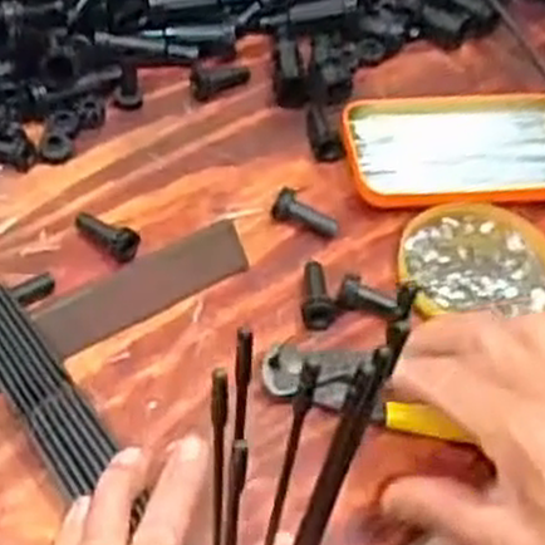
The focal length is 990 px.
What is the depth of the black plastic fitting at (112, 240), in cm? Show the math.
Opposite edges: (77, 213), (134, 256)
Physical span ≈ 3.8 cm
Span in pixels = sqrt((134 - 77)^2 + (256 - 213)^2) = 71 px
Distance = focal length * physical span / span in pixels = 990 * 3.8 / 71 = 53.0 cm
